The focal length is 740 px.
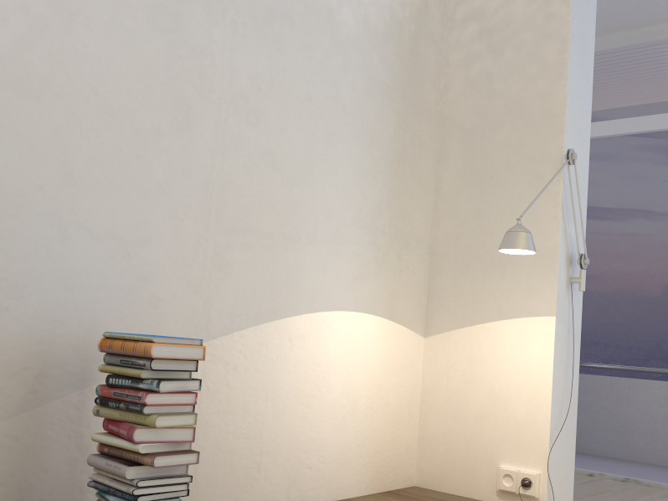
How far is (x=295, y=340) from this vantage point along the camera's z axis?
124 inches

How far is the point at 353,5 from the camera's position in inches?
139

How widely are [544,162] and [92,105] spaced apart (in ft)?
7.41

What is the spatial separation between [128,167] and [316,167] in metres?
1.01

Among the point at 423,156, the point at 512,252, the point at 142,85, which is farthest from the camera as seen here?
the point at 423,156

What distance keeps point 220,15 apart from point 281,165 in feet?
2.08

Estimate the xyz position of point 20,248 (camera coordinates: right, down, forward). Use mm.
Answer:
(-930, -6, 2172)

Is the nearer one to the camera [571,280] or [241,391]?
[241,391]

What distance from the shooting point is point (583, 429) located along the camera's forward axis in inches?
278

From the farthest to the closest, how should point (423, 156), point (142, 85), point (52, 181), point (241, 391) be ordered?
point (423, 156), point (241, 391), point (142, 85), point (52, 181)

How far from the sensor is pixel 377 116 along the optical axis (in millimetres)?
3670

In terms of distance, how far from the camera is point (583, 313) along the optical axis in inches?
395

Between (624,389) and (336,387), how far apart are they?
4451 mm

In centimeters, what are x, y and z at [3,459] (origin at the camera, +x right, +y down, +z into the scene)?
(-96, 61, 211)

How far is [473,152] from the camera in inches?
157

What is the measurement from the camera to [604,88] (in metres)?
7.24

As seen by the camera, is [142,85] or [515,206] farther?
[515,206]

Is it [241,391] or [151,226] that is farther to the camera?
[241,391]

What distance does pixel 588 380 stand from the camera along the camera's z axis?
7085 mm

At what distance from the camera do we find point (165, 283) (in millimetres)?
2602

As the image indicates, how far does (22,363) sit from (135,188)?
0.69m

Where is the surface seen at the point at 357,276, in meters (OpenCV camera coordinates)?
(0.11, 0.13, 3.52)

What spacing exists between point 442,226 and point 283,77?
1339mm
